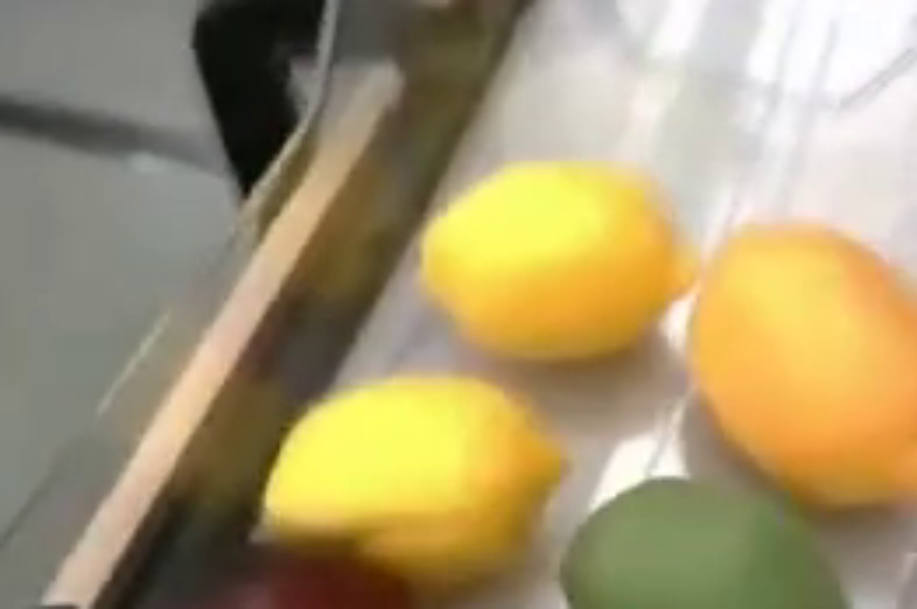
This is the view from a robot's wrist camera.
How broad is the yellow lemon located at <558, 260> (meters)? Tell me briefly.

The breadth of the yellow lemon located at <558, 260> is about 0.060 m.

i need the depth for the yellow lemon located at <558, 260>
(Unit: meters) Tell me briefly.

Measured from the camera, the yellow lemon located at <558, 260> is 0.279 m away.

